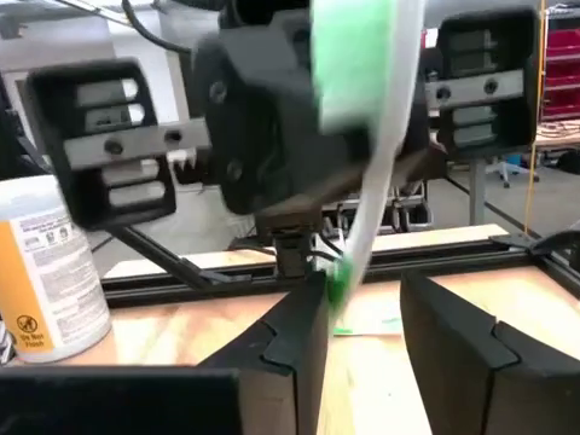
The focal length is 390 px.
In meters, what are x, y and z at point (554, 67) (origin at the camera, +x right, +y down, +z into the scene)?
(2.605, -1.488, 3.562)

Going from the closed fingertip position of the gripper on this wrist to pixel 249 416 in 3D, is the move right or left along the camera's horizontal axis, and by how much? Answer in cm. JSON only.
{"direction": "left", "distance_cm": 2.4}

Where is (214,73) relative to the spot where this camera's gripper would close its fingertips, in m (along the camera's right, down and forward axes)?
(-0.044, -0.064, 0.016)

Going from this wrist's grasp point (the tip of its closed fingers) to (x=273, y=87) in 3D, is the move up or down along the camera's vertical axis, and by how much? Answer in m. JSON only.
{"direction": "up", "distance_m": 0.055}

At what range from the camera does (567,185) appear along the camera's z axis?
3.458m

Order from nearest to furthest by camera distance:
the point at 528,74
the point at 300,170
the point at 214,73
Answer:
the point at 300,170
the point at 214,73
the point at 528,74

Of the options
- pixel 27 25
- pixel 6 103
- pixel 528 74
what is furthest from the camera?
pixel 27 25

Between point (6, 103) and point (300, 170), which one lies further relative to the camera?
point (6, 103)

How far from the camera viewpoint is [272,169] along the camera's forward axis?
127mm

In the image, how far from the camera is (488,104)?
6.08 inches

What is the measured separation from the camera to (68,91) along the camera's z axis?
137 mm

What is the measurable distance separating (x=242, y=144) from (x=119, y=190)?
56mm

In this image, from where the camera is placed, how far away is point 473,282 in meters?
0.530

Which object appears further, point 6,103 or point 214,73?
point 6,103

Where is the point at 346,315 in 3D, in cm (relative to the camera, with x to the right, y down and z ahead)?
(7.5, 12.9, 50.4)

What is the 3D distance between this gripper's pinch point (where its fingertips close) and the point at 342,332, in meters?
0.386

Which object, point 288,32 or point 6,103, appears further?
point 6,103

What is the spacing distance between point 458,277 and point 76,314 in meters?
0.515

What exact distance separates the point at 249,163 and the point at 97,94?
6.1cm

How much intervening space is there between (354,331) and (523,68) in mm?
378

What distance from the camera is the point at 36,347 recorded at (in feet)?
1.610

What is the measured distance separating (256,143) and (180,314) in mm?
492

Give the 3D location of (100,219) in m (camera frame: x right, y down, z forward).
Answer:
(-0.069, 0.001, 0.148)

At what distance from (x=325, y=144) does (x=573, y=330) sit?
467mm

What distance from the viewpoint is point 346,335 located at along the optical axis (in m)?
0.466

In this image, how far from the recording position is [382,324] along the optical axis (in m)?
0.475

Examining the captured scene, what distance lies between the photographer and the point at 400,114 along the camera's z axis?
6.1 centimetres
